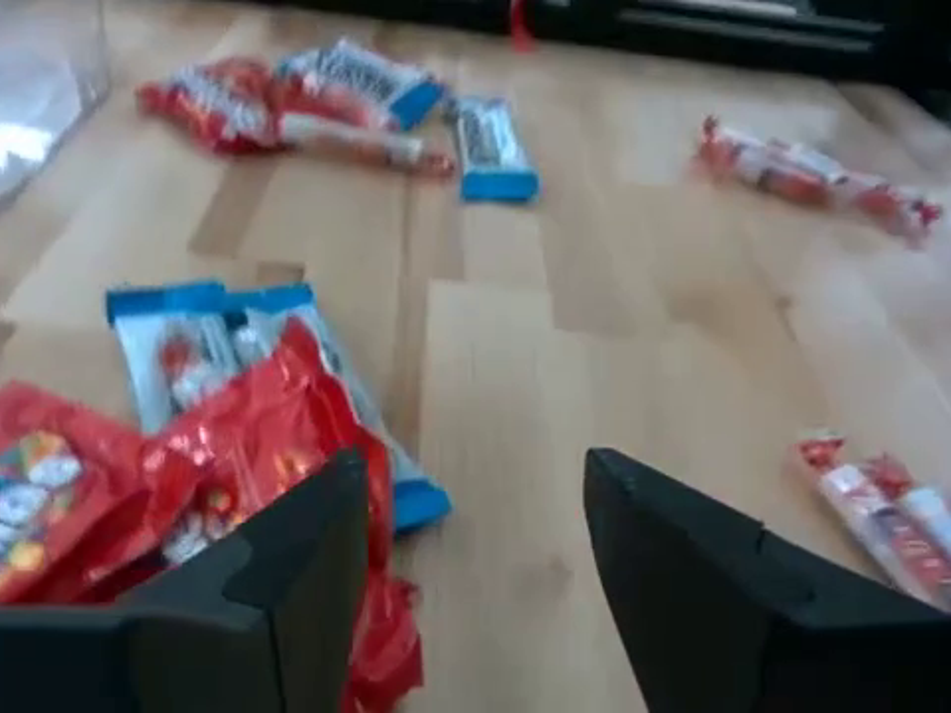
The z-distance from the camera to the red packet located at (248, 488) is five inches.
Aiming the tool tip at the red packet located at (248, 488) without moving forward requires two inches left and one inch down.
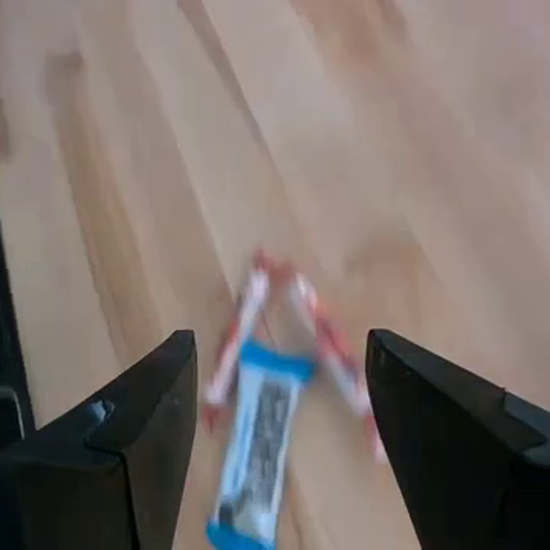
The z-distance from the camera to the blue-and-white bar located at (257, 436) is eight inches.
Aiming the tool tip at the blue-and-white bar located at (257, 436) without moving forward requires zero inches left and three inches down.
